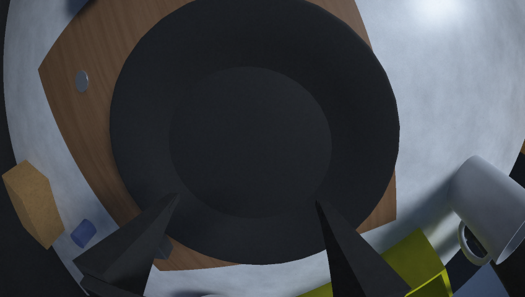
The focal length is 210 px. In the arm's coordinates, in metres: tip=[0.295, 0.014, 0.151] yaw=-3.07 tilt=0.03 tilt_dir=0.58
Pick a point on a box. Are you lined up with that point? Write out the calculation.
Box: at (39, 200)
Spot straight below the gripper: (254, 158)
Error right in the image ≈ -0.357 m
Error up in the image ≈ -0.090 m
Image right, in the arm's axes = (cos(yaw), sin(yaw)) = (cos(-3.07), sin(-3.07)) = (-0.997, -0.072)
Image up, in the arm's axes = (-sin(yaw), cos(yaw)) = (0.072, -0.997)
Move = error right · image right + error up · image up = -0.357 · (-0.997, -0.072) + (-0.090) · (0.072, -0.997) = (0.349, 0.115) m
Target = tip + move = (0.295, 0.014) + (0.349, 0.115) = (0.644, 0.129) m
Length of the move = √(0.349² + 0.115²) = 0.367 m
Lined up (within 0.02 m)? 0.367 ≥ 0.02, so no
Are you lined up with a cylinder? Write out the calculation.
Cylinder: at (83, 233)
Spot straight below the gripper: (254, 158)
Error right in the image ≈ -0.260 m
Error up in the image ≈ -0.136 m
Image right, in the arm's axes = (cos(yaw), sin(yaw)) = (cos(-3.07), sin(-3.07)) = (-0.997, -0.072)
Image up, in the arm's axes = (-sin(yaw), cos(yaw)) = (0.072, -0.997)
Move = error right · image right + error up · image up = -0.260 · (-0.997, -0.072) + (-0.136) · (0.072, -0.997) = (0.249, 0.154) m
Target = tip + move = (0.295, 0.014) + (0.249, 0.154) = (0.544, 0.168) m
Length of the move = √(0.249² + 0.154²) = 0.293 m
Lined up (within 0.02 m)? 0.293 ≥ 0.02, so no
